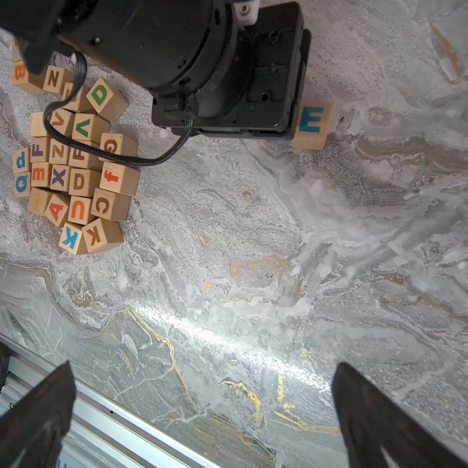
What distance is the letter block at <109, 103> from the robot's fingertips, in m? Roughly 0.299 meters.
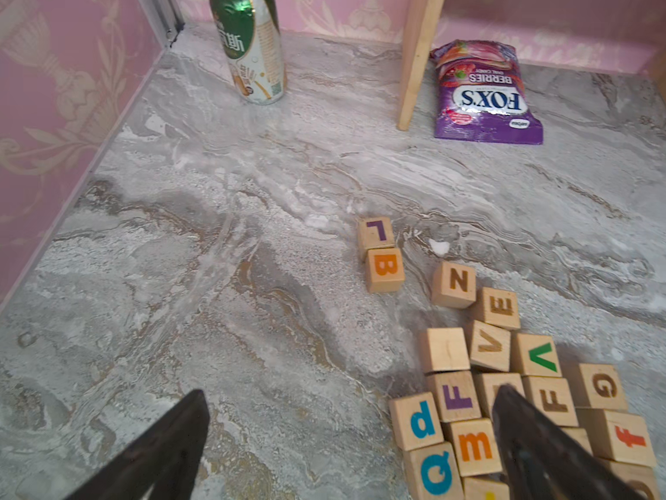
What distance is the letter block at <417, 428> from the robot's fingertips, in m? Roughly 0.137 meters.
